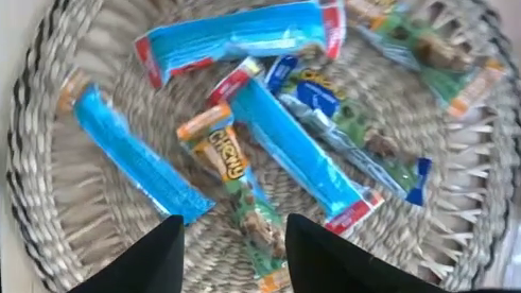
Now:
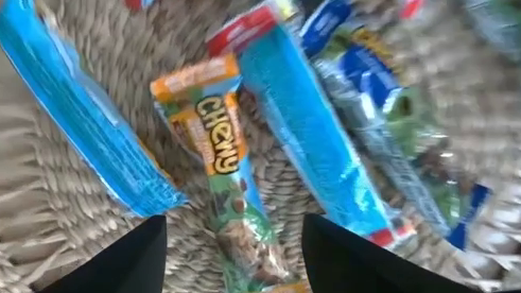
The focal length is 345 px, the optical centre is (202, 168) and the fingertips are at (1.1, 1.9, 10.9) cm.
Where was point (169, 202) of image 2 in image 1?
[201, 206]
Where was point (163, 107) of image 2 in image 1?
[187, 144]
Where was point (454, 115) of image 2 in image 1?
[392, 114]
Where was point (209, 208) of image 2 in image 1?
[230, 212]
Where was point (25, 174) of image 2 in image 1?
[98, 210]
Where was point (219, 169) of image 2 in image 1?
[231, 176]
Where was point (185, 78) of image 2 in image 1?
[198, 122]
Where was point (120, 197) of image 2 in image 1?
[167, 211]
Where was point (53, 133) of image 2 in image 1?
[114, 177]
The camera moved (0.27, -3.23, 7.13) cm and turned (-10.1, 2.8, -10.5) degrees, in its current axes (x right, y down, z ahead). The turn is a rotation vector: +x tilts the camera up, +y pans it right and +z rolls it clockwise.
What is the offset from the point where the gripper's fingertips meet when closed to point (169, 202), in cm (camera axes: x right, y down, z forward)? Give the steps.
Match in image 1: (201, 206)
Lens distortion: small
Without the rotation = (201, 206) rotated by (10.1, -2.8, 10.5) degrees = (183, 143)
Shift in y = 143 - 202 = -59 px
Pixels from centre = 143 - 168 = -25 px
Depth = (focal length * move down - pixels from centre * move ahead) / shift = (345 * (-3.23) - (-25) * 7.13) / (-59) = (-1114.35 - (-178.25)) / (-59) = -936.1 / (-59) = 15.9 cm
Right of the camera = (x - centre x) * depth / focal length = (169 - 202) * 15.9 / 345 = -1.5 cm
Down from the camera = (y - centre y) * depth / focal length = (202 - 168) * 15.9 / 345 = 1.6 cm
Offset = (right, down, depth) - fingertips = (-1.5, 1.6, 15.9) - (1.1, 1.9, 10.9) = (-2.6, -0.3, 5.0) cm
Between the fingers? no
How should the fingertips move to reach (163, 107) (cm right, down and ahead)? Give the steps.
Match in image 1: (187, 144)
Lens distortion: small
Without the rotation = (187, 144) rotated by (10.1, -2.8, 10.5) degrees = (180, 78)
Shift in y = 78 - 107 = -29 px
Pixels from centre = 78 - 168 = -90 px
Depth = (focal length * move down - pixels from centre * move ahead) / shift = (345 * (-3.23) - (-90) * 7.13) / (-29) = (-1114.35 - (-641.7)) / (-29) = -472.65 / (-29) = 16.3 cm
Right of the camera = (x - centre x) * depth / focal length = (163 - 202) * 16.3 / 345 = -1.8 cm
Down from the camera = (y - centre y) * depth / focal length = (107 - 168) * 16.3 / 345 = -2.9 cm
Offset = (right, down, depth) - fingertips = (-1.8, -2.9, 16.3) - (1.1, 1.9, 10.9) = (-2.9, -4.8, 5.4) cm
Between the fingers? no
